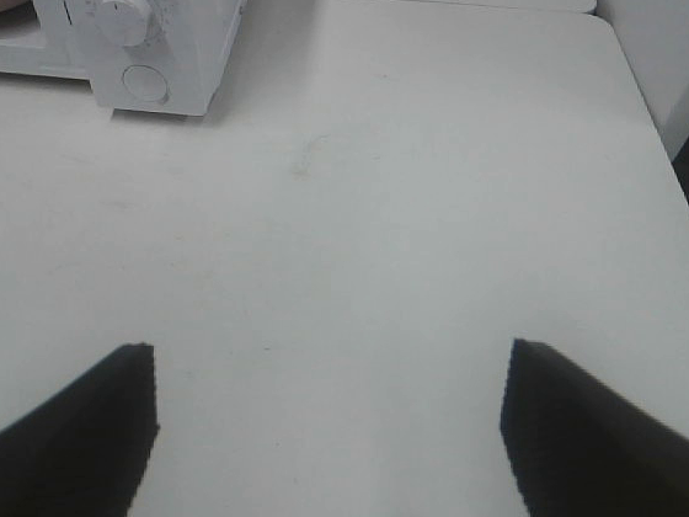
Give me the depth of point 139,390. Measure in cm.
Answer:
10.9 cm.
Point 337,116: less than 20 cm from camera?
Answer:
No.
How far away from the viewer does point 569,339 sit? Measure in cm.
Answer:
42.1 cm.
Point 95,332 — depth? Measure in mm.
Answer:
401 mm.
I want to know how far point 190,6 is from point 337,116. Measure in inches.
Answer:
6.4 in.
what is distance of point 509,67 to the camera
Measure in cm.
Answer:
60.8 cm.
